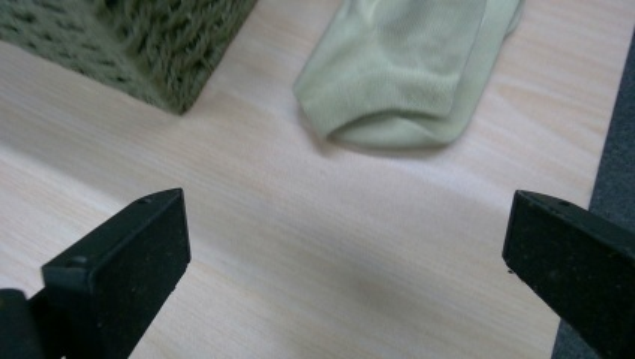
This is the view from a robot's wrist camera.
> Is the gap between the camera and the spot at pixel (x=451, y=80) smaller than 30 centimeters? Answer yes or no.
yes
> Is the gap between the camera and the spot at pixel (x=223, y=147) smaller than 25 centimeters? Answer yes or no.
yes
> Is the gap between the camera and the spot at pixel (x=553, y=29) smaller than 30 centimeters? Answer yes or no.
yes
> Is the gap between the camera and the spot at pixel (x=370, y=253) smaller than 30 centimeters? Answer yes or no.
yes
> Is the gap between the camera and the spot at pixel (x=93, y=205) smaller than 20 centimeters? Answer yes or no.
yes
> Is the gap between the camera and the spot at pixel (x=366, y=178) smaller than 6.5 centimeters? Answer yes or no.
no
